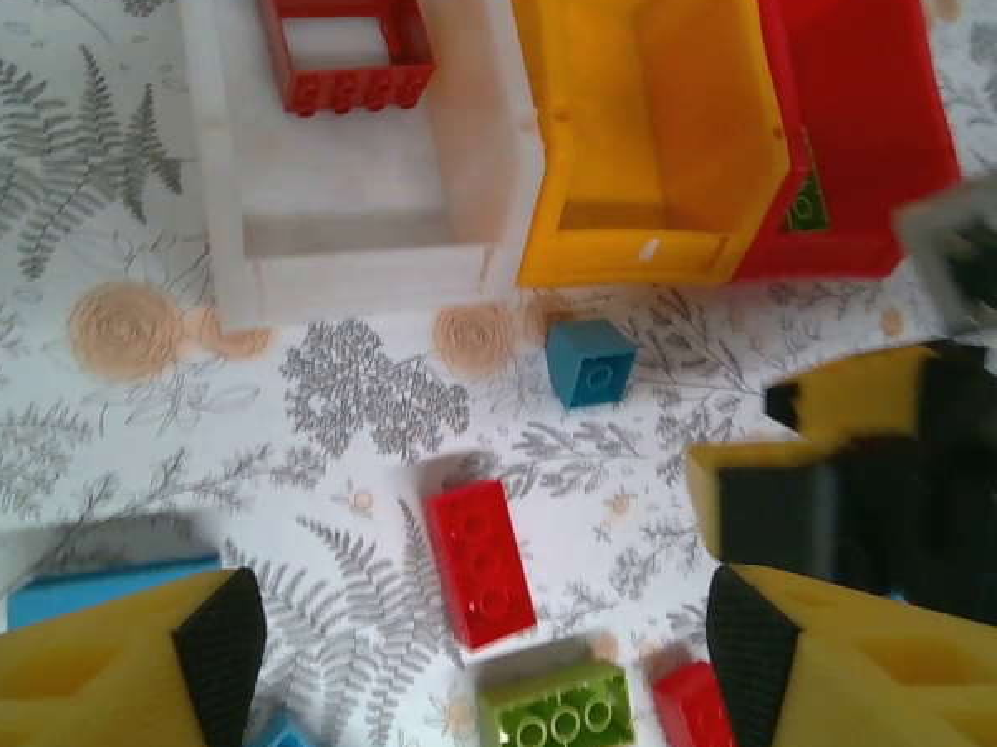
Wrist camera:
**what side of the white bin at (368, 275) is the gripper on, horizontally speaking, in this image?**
Right.

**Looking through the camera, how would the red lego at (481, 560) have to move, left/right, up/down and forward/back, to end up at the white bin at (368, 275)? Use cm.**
Left: 4.4 centimetres, up: 11.6 centimetres, back: 1.9 centimetres.

